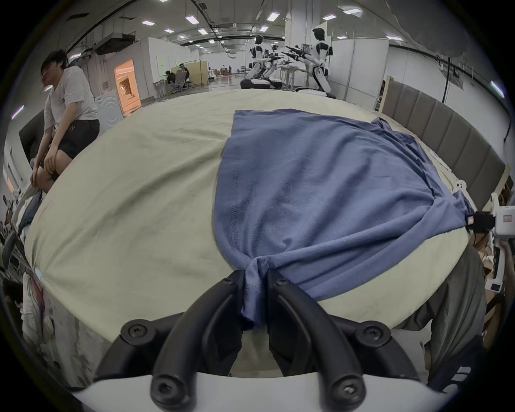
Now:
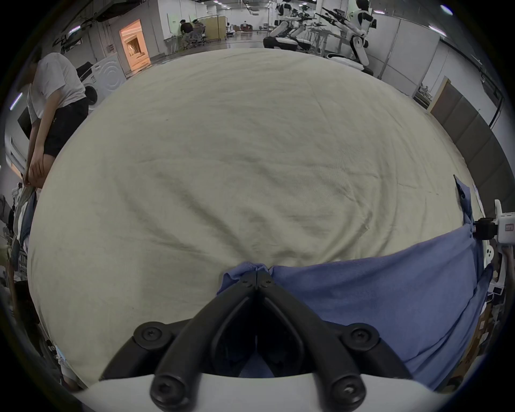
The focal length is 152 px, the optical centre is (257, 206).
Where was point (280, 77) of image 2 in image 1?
[246, 102]
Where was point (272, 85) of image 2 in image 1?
[240, 106]
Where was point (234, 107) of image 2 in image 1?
[221, 113]
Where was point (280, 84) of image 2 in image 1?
[245, 105]
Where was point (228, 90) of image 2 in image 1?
[218, 109]
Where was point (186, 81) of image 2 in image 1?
[192, 107]
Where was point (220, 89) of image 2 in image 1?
[214, 109]
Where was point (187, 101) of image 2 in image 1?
[197, 113]
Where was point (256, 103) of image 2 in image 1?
[232, 111]
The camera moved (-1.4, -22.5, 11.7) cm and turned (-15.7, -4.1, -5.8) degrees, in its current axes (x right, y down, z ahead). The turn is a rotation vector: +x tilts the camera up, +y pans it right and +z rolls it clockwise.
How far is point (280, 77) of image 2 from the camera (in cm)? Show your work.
Match in image 1: (246, 102)
Lens distortion: too large to triangulate
Depth by eye ≈ 22.5 cm
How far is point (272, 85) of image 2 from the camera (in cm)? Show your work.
Match in image 1: (240, 106)
Lens distortion: too large to triangulate
Depth by eye ≈ 20.2 cm
